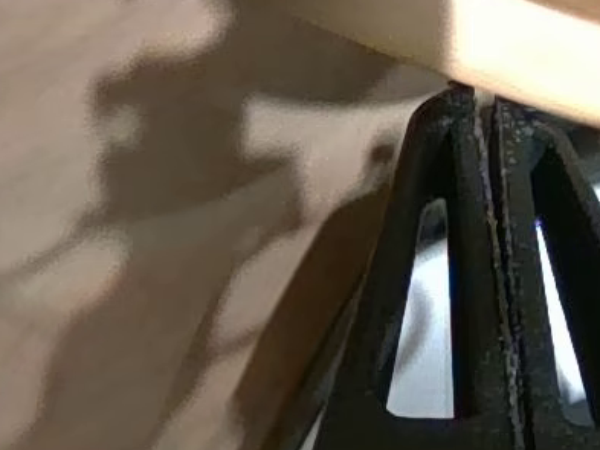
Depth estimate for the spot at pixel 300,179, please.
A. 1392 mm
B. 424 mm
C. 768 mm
C
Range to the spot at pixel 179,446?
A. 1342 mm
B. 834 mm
B
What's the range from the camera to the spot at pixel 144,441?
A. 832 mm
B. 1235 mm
A
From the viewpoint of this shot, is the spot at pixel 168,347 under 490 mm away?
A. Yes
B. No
B
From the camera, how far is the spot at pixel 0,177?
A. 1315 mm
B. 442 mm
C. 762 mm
C
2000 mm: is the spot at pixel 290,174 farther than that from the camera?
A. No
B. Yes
A
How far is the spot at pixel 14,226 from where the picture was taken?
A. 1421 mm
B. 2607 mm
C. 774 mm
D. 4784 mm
C
